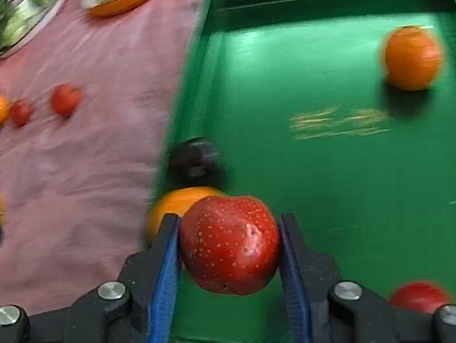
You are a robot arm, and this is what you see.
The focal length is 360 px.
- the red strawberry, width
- I'd say 3.0 centimeters.
